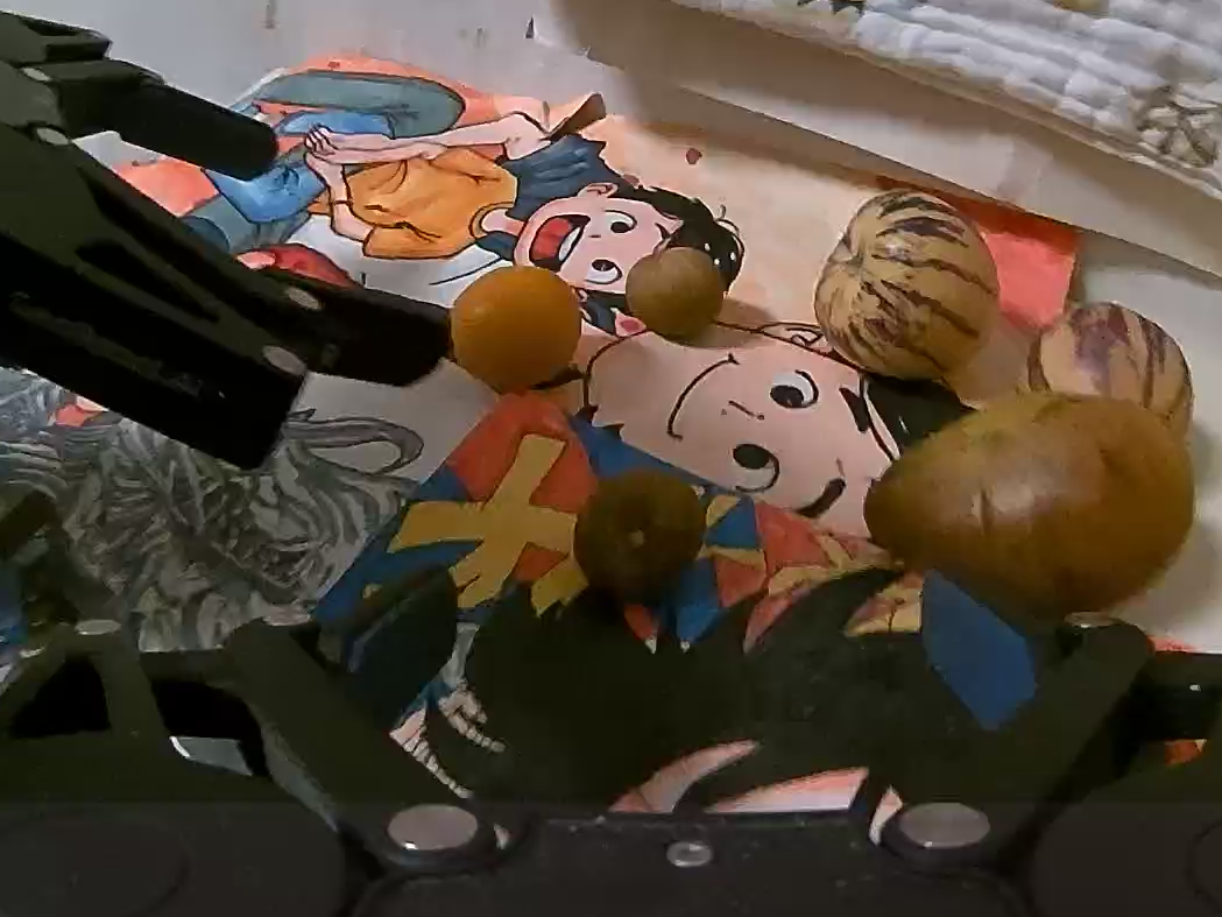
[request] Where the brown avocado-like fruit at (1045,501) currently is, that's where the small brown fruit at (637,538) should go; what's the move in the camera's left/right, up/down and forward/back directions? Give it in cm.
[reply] right 8.3; up 0.8; back 1.1
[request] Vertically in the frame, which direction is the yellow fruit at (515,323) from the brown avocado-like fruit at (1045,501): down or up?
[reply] up
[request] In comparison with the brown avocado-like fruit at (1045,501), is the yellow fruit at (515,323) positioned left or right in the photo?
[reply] left
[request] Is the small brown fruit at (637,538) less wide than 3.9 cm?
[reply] Yes
